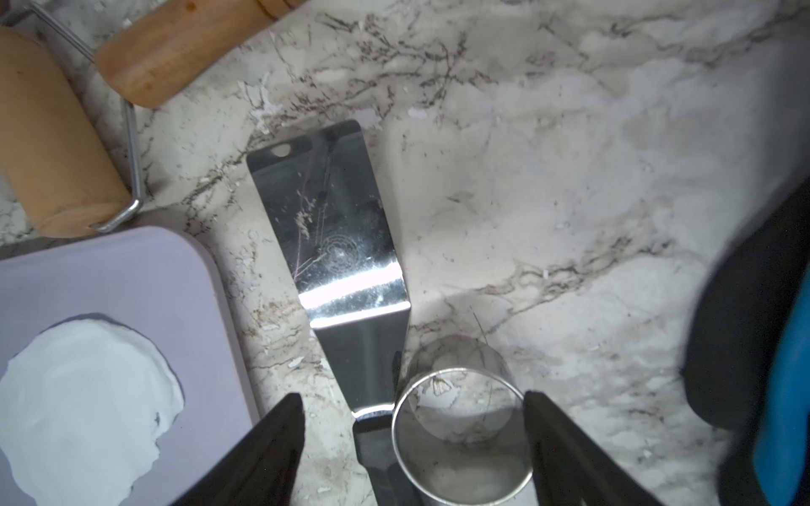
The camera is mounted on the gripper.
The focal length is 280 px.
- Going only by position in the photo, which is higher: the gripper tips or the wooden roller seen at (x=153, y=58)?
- The wooden roller seen at (x=153, y=58).
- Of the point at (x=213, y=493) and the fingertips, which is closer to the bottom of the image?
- The point at (x=213, y=493).
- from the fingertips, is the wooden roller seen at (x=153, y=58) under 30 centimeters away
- Yes.
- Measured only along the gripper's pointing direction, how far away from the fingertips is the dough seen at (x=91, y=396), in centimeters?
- Approximately 6.7 centimeters.
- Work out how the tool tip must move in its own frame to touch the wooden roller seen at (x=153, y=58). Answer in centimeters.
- 12.1 centimeters to the left, then 10.4 centimeters up, then 9.4 centimeters forward.
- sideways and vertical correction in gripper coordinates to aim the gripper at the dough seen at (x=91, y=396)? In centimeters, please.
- 21.7 centimeters to the left, then 8.1 centimeters down.
